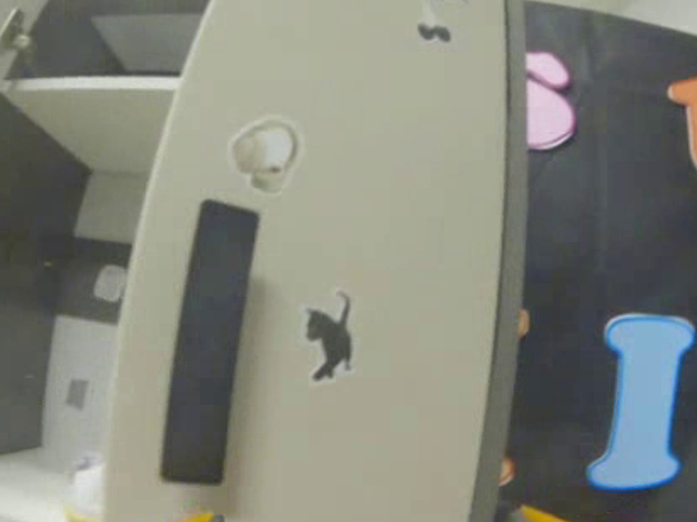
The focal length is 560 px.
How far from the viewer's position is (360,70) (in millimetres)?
351

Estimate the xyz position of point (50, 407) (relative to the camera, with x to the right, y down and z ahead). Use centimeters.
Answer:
(-41.0, 21.9, 63.6)

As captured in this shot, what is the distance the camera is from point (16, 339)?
569 mm

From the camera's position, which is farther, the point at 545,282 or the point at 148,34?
the point at 545,282

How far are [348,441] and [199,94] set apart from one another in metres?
0.245

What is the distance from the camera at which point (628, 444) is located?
0.711 meters

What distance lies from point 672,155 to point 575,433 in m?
0.579

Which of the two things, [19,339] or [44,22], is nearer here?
[44,22]

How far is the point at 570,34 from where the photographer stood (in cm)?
93.0

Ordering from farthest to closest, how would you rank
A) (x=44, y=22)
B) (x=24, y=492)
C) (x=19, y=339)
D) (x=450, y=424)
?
(x=19, y=339) > (x=44, y=22) > (x=24, y=492) > (x=450, y=424)

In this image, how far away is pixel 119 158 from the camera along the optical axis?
26.11 inches

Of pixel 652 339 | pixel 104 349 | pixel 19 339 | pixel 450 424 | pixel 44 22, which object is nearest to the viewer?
pixel 450 424

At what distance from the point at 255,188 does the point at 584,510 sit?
0.742m

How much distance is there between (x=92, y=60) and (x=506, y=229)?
583 millimetres

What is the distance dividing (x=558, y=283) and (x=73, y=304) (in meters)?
0.704

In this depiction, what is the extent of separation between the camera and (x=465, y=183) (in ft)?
1.251

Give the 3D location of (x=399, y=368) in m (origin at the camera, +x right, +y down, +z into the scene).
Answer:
(0.032, 0.076, 0.330)

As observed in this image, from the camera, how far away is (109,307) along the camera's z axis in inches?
26.34

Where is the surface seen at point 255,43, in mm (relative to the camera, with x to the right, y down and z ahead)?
(-59, -155, 312)

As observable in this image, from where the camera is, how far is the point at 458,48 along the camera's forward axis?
1.330 feet

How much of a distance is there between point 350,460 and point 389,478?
0.108 ft

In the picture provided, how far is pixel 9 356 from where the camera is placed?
55.2 cm
